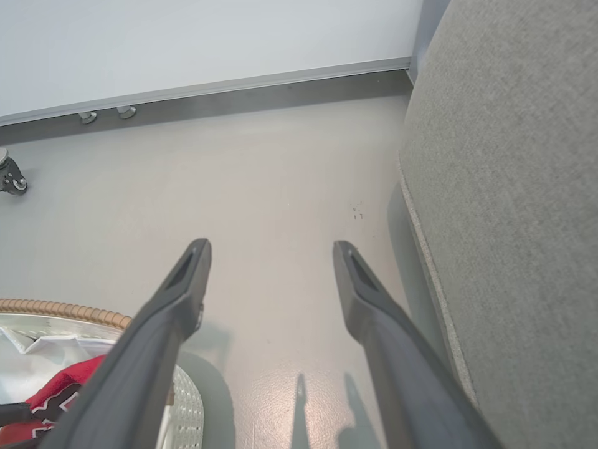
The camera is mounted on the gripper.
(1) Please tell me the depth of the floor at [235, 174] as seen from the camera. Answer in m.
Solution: 0.491 m.
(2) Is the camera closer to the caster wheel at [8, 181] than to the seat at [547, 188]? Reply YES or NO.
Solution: NO.
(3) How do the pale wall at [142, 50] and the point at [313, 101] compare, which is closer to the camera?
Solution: The pale wall at [142, 50].
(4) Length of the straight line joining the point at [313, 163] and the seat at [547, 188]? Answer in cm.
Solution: 37.1 cm.
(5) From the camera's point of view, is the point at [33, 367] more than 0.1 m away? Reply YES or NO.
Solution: YES.
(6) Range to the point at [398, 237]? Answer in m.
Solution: 0.412 m.
